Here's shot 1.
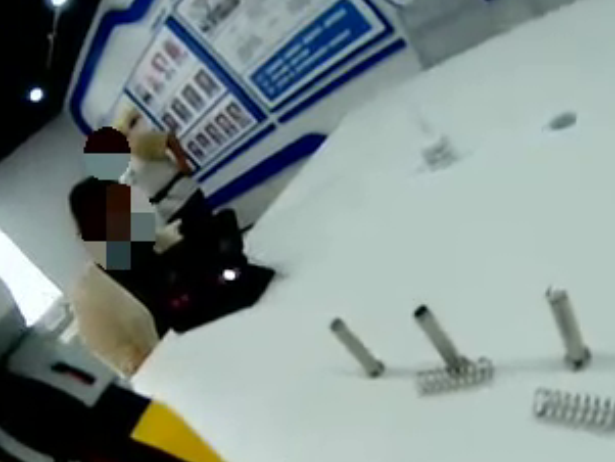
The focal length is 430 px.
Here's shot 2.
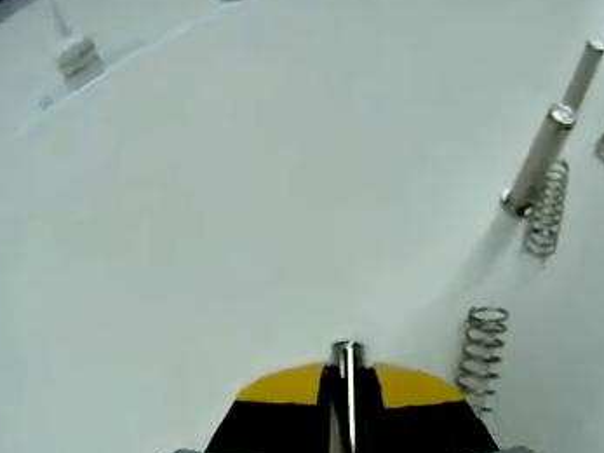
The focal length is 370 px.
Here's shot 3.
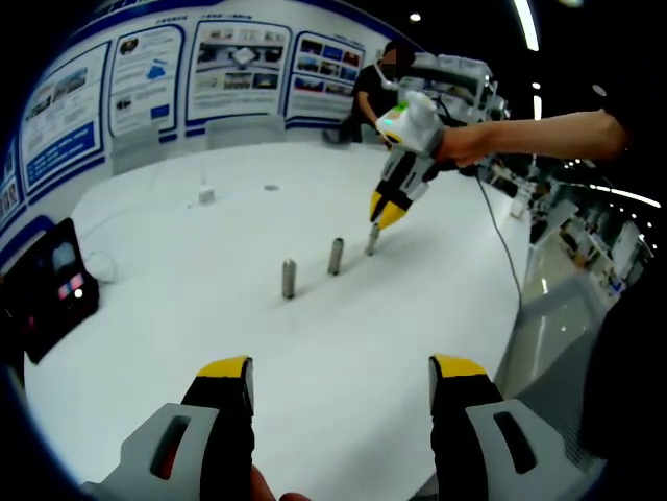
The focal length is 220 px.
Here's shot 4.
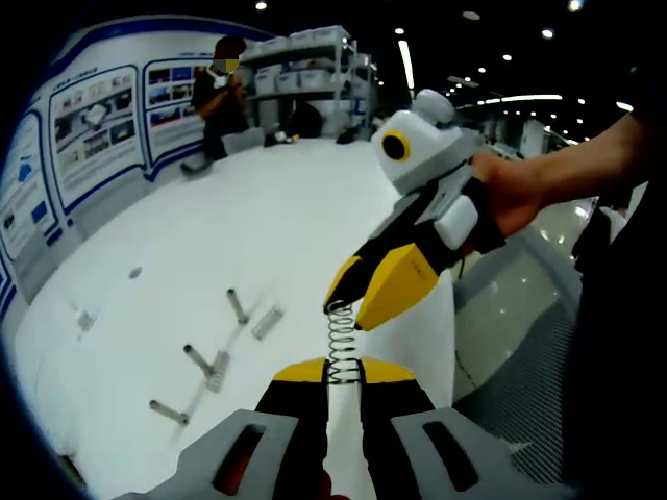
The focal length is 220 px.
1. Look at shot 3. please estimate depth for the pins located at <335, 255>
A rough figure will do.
29 cm
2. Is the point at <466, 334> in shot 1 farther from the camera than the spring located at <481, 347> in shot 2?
Yes
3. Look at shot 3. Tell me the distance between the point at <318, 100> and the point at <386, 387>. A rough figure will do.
263 cm
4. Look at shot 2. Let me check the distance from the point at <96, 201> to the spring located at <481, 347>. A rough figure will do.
20 cm
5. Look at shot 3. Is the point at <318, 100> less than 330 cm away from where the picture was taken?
Yes
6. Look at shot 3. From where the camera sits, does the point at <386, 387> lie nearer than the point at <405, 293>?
Yes
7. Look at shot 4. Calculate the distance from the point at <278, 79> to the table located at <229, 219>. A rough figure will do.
242 cm
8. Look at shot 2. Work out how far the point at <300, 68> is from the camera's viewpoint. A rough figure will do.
22 cm
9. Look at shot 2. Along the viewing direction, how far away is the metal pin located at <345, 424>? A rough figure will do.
11 cm
